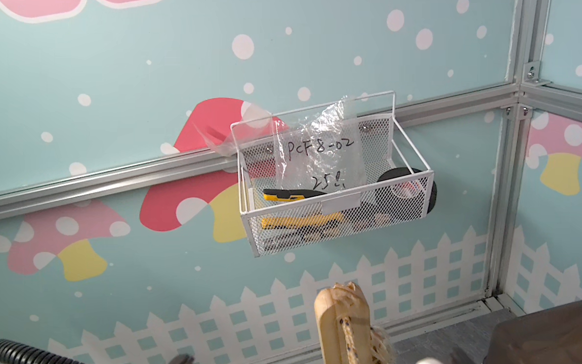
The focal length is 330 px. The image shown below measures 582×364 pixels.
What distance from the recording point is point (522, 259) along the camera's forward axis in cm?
62.9

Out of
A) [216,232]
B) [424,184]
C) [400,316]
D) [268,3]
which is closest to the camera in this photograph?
[424,184]

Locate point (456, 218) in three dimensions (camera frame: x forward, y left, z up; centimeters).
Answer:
(64.7, -34.1, -6.9)

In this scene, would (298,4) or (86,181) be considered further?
(86,181)

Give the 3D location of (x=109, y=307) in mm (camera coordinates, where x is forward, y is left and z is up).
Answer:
(607, 325, -211)

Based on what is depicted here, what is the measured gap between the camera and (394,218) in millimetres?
443

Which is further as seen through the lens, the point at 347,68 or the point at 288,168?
the point at 347,68

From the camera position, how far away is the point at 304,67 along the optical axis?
498 millimetres

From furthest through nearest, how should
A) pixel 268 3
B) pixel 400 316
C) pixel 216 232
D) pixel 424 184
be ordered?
pixel 400 316 → pixel 216 232 → pixel 268 3 → pixel 424 184

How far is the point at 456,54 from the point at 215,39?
37.8cm

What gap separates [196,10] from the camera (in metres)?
0.454

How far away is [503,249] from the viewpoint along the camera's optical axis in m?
0.663

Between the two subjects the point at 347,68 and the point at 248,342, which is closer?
the point at 347,68

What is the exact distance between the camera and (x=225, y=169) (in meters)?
0.538

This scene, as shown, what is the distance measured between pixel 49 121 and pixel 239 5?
0.988 ft

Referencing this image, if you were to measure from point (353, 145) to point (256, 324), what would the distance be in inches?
16.56

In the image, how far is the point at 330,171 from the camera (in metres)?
0.464

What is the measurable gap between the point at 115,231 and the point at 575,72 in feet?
2.450

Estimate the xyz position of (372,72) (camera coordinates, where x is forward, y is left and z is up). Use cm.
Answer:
(51.3, -13.0, 16.1)

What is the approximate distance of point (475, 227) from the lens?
0.663m

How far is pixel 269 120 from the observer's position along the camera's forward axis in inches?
18.66

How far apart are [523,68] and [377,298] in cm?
49.0

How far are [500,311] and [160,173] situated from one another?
2.286 feet
